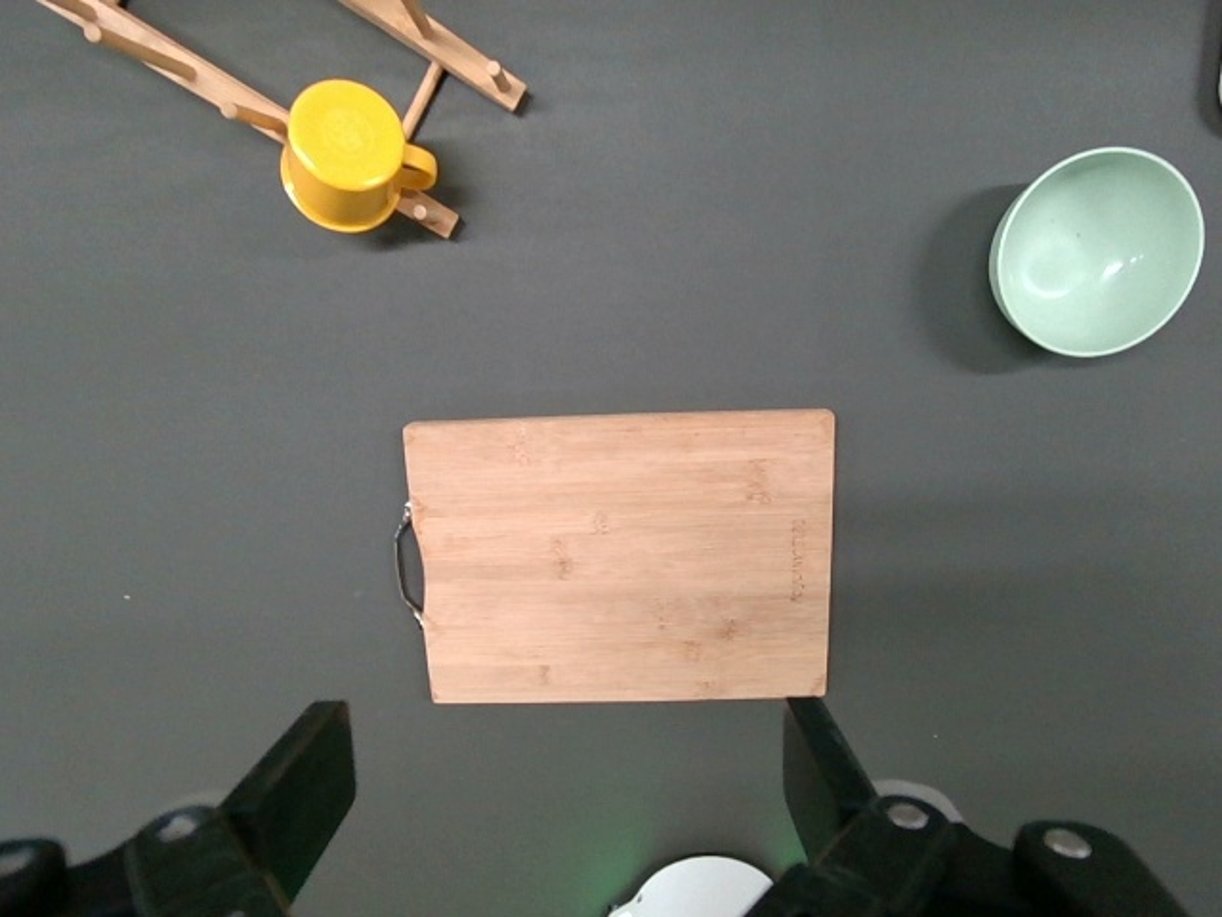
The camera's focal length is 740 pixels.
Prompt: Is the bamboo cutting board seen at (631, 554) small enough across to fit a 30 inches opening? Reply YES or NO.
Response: YES

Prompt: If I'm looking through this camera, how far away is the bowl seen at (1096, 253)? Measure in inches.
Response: 21.0 inches

